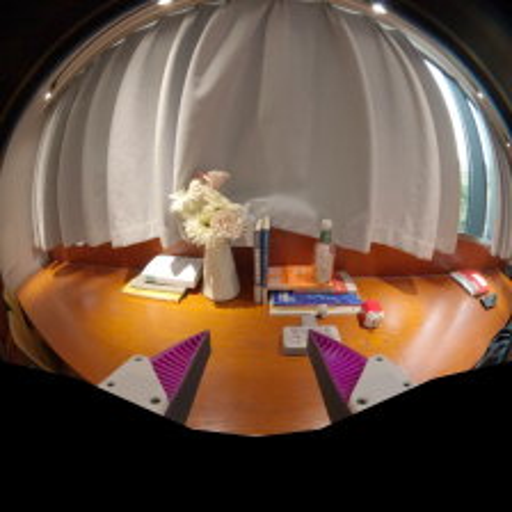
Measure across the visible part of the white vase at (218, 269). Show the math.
Physical span ≈ 9.4 cm
Edge pixels: (204, 269), (234, 269)
Span in the image = 234 - 204 = 30 px
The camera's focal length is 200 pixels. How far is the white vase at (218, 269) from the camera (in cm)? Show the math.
Distance = focal length * physical span / span in the image = 200 * 9.4 / 30 = 62.7 cm
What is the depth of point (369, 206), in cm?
50.7
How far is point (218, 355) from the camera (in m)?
0.42
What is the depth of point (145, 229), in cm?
68.5
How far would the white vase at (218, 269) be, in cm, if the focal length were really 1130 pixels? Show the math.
Distance = focal length * physical span / span in the image = 1130 * 9.4 / 30 = 354.1 cm
